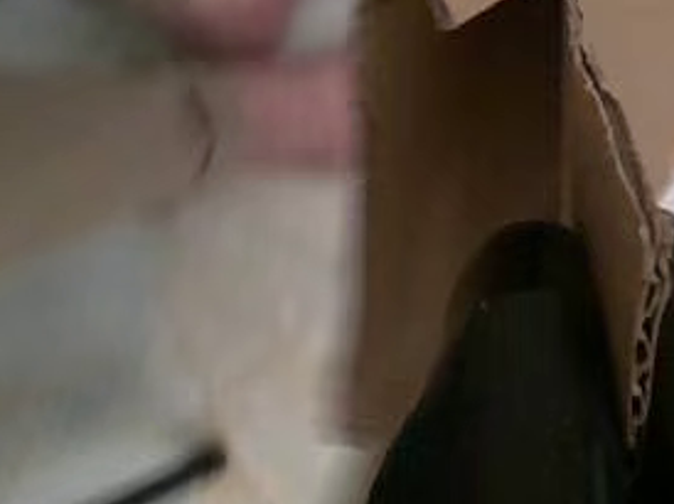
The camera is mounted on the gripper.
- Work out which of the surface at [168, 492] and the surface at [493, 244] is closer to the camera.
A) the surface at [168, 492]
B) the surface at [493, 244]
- B
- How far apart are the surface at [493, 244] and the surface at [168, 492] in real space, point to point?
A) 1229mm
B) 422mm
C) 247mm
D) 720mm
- D
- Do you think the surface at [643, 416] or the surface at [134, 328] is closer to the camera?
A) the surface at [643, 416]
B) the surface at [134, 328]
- A
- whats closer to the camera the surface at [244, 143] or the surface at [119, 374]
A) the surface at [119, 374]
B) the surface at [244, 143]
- B
